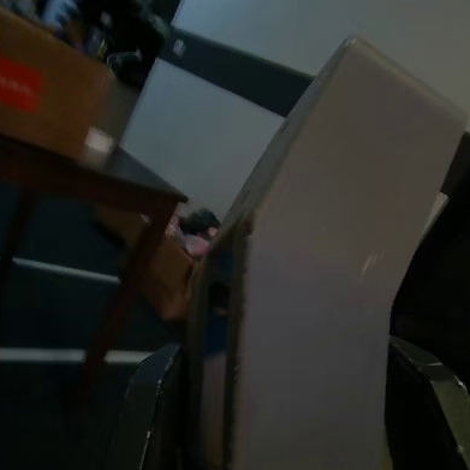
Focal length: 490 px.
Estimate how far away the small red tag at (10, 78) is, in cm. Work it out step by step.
Actual span ~ 6.6 cm
Edge pixels: (2, 101), (16, 63)
Span in the image = sqrt((16 - 2)**2 + (101 - 63)**2) = 40 px
Depth = focal length * actual span / span in the image = 490 * 6.6 / 40 = 80.8 cm
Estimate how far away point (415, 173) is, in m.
0.09
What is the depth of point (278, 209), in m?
0.08
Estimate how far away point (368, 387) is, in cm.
7.8
